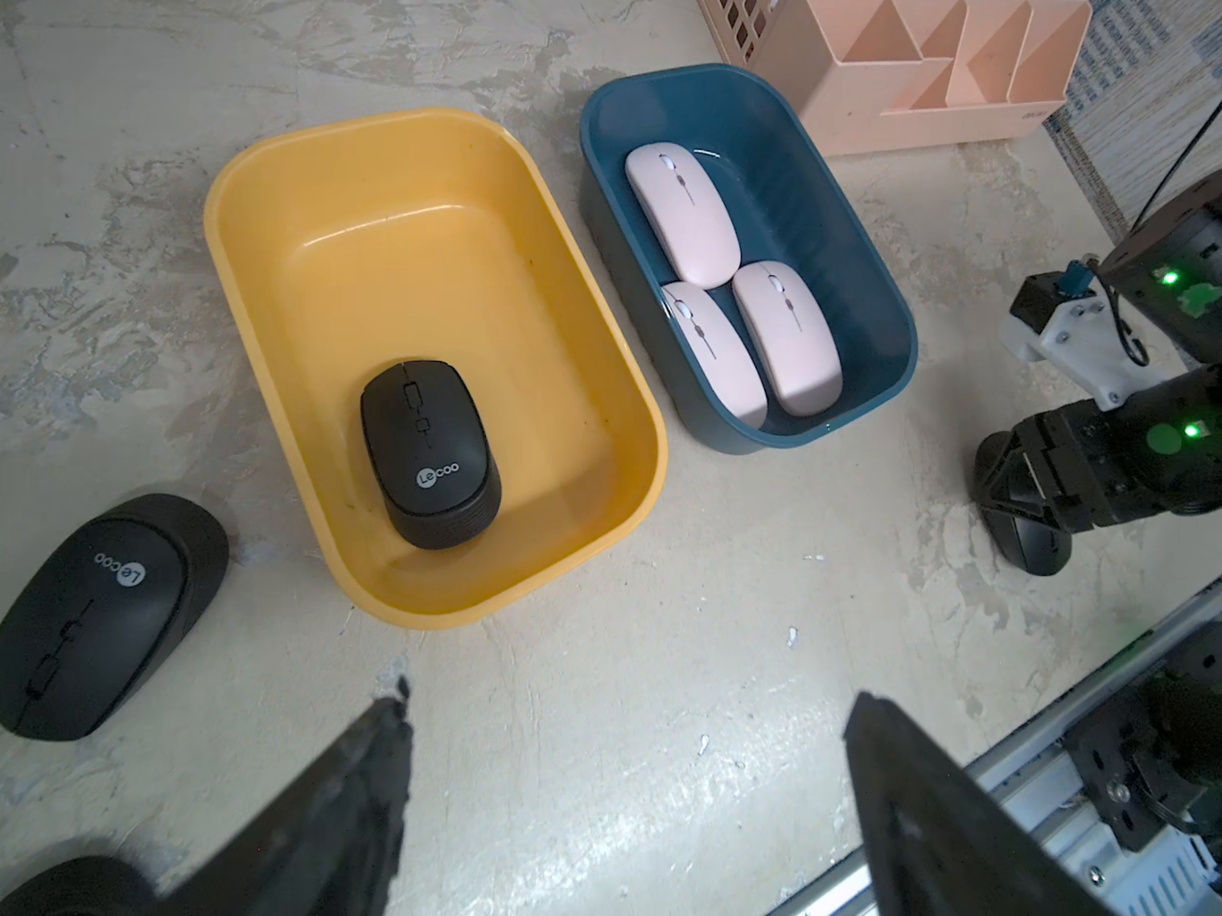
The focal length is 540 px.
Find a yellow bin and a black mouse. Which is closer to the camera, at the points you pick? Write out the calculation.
Yellow bin: at (389, 237), depth ≈ 33.2 cm
Black mouse: at (121, 589), depth ≈ 22.5 cm
Compare the depths: 22.5 < 33.2
Closer to the camera: black mouse
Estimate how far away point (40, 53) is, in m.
0.31
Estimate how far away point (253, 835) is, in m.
0.07
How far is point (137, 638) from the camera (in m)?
0.22
